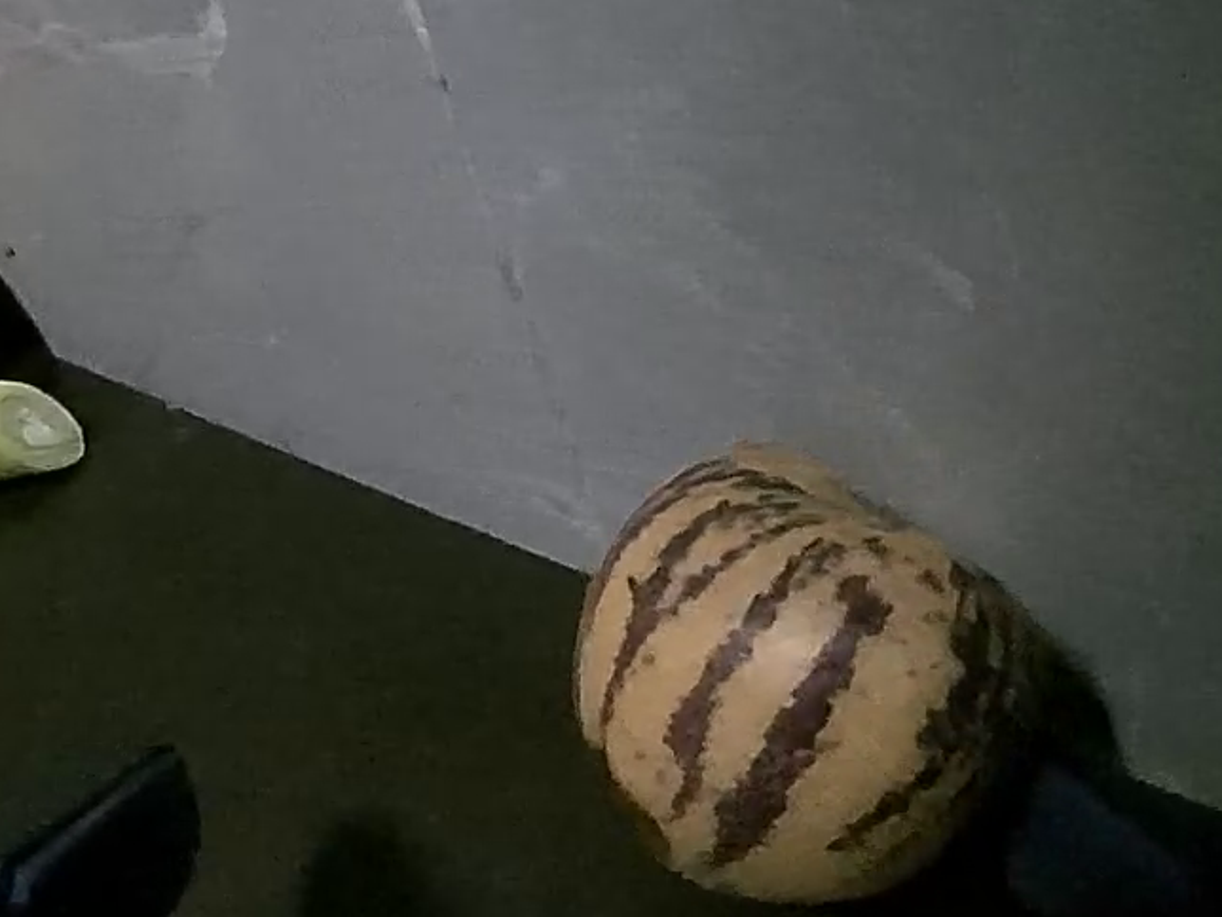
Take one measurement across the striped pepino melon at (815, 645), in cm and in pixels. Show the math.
True size: about 4.2 cm
Opposite edges: (661, 854), (905, 525)
Apparent size = sqrt((905 - 661)^2 + (854 - 525)^2) = 410 px
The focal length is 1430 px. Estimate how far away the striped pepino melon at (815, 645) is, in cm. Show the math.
Depth = focal length * true size / apparent size = 1430 * 4.2 / 410 = 14.6 cm
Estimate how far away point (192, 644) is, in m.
0.224
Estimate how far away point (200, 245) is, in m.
0.238
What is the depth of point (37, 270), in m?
0.299
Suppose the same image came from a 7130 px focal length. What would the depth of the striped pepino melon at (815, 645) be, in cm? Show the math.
Depth = focal length * true size / apparent size = 7130 * 4.2 / 410 = 73.0 cm
